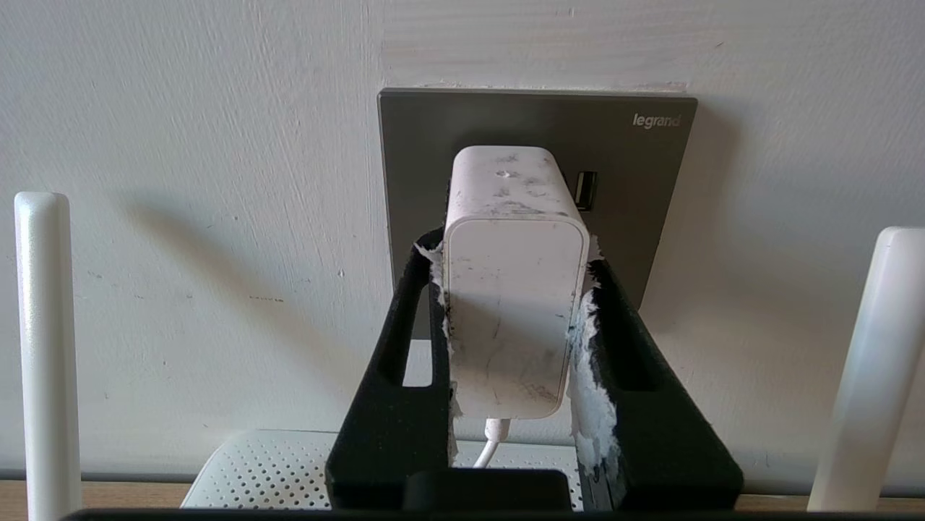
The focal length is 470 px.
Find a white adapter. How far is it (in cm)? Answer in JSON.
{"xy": [515, 234], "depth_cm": 9.6}
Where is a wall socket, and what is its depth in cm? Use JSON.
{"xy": [611, 134], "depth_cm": 13.8}
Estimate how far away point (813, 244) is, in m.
0.170
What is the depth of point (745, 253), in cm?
17.3
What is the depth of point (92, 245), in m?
0.173
